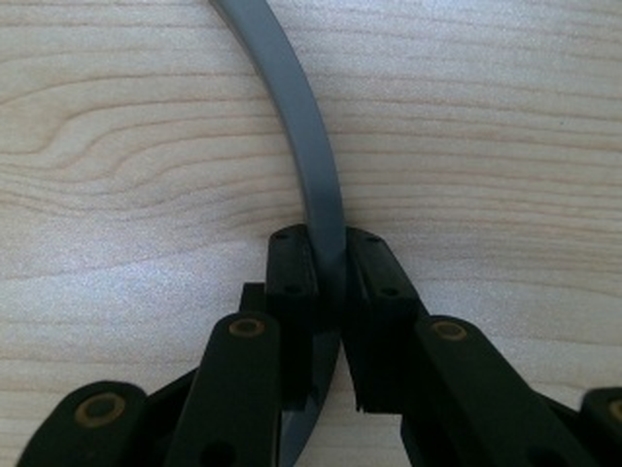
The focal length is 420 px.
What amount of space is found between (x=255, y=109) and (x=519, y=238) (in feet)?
0.240

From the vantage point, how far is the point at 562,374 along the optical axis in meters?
0.119

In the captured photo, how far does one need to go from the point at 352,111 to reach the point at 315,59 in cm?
1.5

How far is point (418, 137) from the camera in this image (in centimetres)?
10.3

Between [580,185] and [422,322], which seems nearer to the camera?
[422,322]

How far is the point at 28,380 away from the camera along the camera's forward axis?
114 mm

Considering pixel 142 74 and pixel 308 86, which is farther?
pixel 142 74

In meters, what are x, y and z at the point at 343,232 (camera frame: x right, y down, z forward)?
(0.006, 0.000, 0.084)

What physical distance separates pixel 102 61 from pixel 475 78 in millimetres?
87

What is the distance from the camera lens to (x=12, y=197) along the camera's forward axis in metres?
0.102

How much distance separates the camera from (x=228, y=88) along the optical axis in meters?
0.099

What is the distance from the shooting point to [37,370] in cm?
11.3

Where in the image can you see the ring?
(304, 146)

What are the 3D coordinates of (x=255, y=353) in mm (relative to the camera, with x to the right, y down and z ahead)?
(-8, 17, 61)

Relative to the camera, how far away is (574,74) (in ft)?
0.331

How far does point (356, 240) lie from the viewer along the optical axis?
0.282 ft

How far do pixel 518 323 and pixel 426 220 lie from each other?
0.125ft

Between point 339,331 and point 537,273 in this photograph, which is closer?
point 339,331
